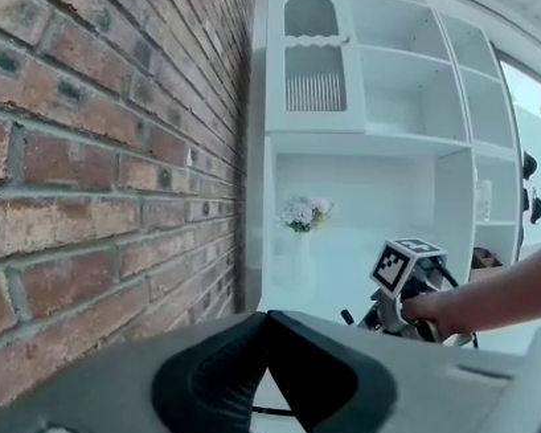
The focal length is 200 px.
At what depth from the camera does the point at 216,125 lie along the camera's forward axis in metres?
0.517

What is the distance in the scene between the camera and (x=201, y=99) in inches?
16.35

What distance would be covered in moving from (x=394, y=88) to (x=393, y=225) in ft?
2.039

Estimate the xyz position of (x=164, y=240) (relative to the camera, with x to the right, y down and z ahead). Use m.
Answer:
(-0.181, 0.041, 0.317)

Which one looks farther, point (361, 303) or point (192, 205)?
point (361, 303)

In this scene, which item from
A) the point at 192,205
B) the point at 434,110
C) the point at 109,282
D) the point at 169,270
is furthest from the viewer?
the point at 434,110

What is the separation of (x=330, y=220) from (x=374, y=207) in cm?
21.5

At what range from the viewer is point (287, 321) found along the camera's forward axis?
3.63 inches

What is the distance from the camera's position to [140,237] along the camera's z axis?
0.257 meters

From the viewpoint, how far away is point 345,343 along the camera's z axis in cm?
7.0

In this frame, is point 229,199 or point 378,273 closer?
point 378,273

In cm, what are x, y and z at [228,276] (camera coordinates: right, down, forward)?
(-14.7, 20.9, 67.4)

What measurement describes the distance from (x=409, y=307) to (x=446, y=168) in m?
0.735

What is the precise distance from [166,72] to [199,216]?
0.992ft

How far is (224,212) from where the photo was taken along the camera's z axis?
619mm

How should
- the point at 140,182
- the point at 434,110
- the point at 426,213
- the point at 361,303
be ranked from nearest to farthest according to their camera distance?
the point at 140,182
the point at 361,303
the point at 434,110
the point at 426,213

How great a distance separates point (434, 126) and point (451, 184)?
256 millimetres

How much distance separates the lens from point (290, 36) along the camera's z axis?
524 millimetres

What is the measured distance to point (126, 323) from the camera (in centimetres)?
21.6

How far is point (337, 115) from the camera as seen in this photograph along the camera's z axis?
527mm

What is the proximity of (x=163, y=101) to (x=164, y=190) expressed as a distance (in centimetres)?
15.0

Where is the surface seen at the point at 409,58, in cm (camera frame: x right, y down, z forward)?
(49.6, -55.8, 51.4)

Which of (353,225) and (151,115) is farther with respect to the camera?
(353,225)
